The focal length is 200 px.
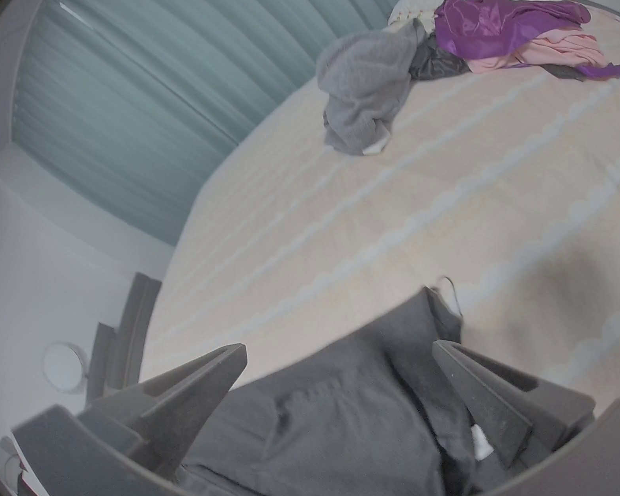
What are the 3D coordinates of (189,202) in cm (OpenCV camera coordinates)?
(-116.3, -43.0, 180.7)

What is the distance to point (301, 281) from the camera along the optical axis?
234mm

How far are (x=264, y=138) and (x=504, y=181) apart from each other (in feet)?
2.635

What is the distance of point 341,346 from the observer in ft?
0.522

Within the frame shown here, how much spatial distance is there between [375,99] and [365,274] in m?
0.244

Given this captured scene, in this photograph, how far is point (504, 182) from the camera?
0.119m

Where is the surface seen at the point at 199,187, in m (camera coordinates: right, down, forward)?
(-0.992, -0.528, 1.672)

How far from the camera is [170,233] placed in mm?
2144

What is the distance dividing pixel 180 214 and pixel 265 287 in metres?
2.125

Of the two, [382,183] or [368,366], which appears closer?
[368,366]

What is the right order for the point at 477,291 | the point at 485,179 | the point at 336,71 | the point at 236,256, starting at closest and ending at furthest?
the point at 477,291 < the point at 485,179 < the point at 336,71 < the point at 236,256

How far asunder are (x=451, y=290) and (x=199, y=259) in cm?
61.1

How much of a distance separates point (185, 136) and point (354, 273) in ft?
5.672

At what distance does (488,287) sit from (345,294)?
12.0 cm

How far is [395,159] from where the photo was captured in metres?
0.216

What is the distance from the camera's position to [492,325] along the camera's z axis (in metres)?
0.095

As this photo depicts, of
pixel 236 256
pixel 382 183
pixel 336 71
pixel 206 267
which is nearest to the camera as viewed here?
pixel 382 183

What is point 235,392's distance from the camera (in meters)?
0.223

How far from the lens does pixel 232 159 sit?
0.989 m

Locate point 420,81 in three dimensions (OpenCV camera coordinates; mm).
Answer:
(182, -289, 256)

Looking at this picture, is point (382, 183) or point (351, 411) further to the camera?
point (382, 183)

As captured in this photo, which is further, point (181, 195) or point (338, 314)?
point (181, 195)

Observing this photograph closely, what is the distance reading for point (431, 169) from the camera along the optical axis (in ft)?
0.576
